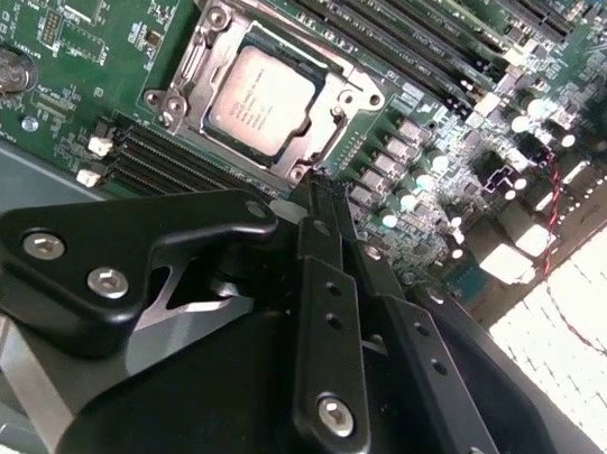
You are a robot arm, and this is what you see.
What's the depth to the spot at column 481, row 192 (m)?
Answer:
0.244 m
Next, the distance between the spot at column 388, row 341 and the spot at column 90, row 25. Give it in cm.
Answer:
19.9 cm
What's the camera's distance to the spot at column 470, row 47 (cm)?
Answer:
20.2 cm
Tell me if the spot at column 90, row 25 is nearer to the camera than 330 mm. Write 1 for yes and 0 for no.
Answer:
1
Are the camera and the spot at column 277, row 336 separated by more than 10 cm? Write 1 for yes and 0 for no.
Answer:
0
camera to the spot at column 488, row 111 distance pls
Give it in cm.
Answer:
20.4 cm
